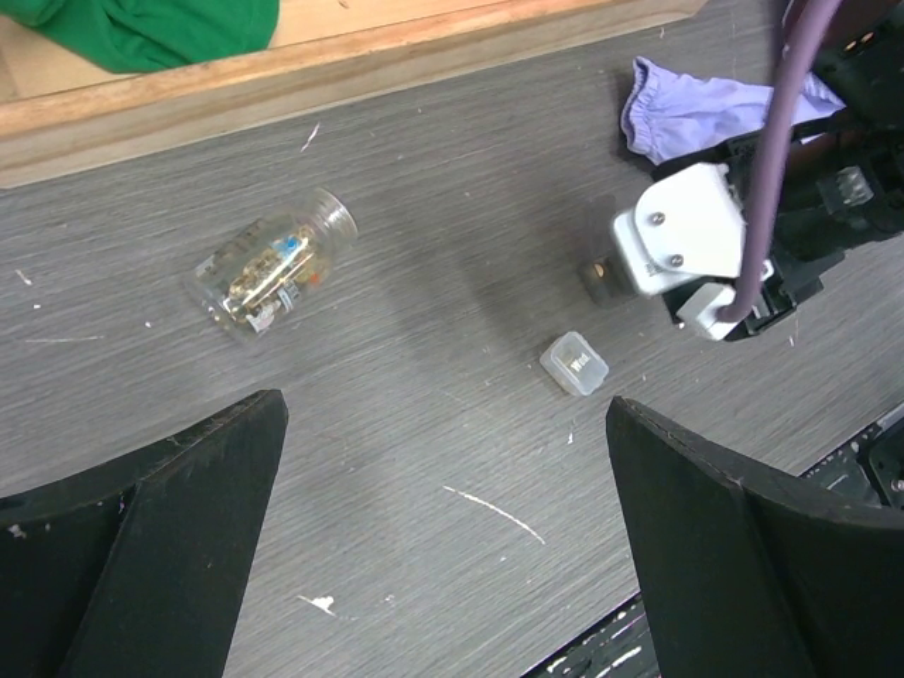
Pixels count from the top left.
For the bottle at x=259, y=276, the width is 47 mm.
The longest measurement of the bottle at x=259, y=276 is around 97 mm.
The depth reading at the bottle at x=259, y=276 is 293 mm.
